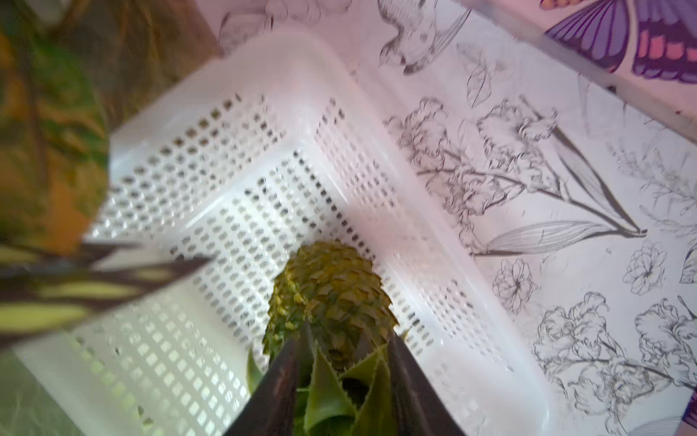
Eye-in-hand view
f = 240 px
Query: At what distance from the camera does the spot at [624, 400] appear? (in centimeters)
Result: 31.5 cm
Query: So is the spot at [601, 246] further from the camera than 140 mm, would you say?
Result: Yes
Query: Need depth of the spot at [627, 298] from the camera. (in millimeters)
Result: 308 mm
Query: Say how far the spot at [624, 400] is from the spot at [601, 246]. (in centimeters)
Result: 19.2 cm
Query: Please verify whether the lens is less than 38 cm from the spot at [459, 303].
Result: Yes
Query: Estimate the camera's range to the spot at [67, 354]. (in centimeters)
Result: 16.4 cm
